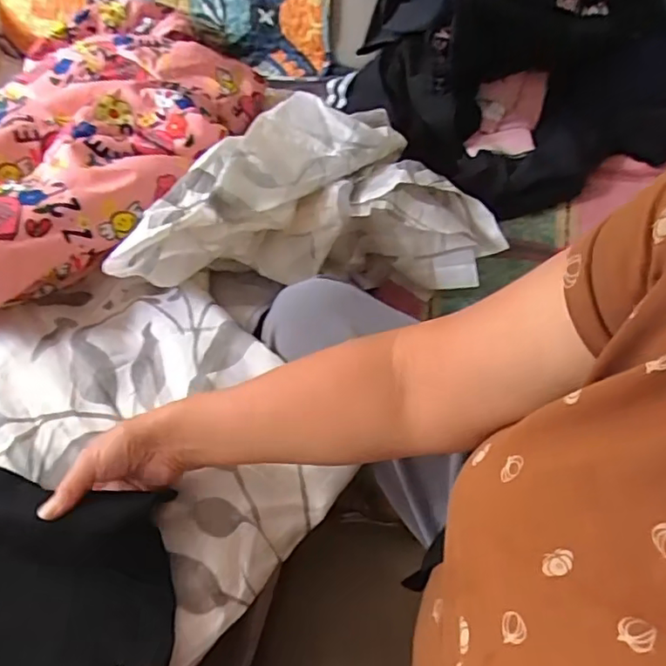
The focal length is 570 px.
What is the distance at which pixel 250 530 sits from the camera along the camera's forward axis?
19.47 inches

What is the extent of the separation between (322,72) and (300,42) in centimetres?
6.0

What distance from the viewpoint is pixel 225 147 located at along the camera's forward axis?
0.642 metres

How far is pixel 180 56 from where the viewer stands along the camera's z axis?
2.796ft

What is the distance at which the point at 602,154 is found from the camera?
2.594ft

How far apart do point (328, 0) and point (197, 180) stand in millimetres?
471

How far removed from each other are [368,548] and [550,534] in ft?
2.111

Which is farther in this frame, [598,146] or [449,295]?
[598,146]

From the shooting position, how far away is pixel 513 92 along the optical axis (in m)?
0.796

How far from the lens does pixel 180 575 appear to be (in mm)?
471

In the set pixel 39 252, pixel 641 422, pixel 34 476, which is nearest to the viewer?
pixel 641 422

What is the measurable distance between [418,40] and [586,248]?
0.601m

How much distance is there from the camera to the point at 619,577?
9.68 inches

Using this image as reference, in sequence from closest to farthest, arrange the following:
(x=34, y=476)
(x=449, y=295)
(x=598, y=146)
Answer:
(x=34, y=476) < (x=449, y=295) < (x=598, y=146)

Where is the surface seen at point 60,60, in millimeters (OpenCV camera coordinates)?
(-408, -405, 845)

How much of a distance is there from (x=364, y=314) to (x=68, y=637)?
14.68 inches

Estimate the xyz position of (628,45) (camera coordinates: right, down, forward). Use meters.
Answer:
(0.406, -0.395, 0.823)

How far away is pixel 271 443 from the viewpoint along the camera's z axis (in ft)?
1.486

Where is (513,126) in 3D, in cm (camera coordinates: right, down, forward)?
(24.6, -28.2, 80.8)

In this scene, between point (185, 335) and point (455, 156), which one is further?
point (455, 156)

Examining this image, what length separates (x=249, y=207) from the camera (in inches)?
24.16

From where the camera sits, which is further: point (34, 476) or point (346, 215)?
point (346, 215)

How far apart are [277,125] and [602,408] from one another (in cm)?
52.5
